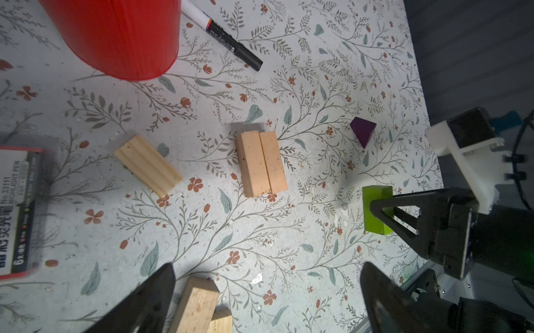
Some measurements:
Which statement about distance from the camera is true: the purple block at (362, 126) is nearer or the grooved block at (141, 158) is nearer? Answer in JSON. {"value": "the grooved block is nearer"}
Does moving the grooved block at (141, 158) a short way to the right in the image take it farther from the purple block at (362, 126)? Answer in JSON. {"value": "no"}
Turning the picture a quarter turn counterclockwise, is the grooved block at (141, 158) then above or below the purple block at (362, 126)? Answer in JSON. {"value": "below"}
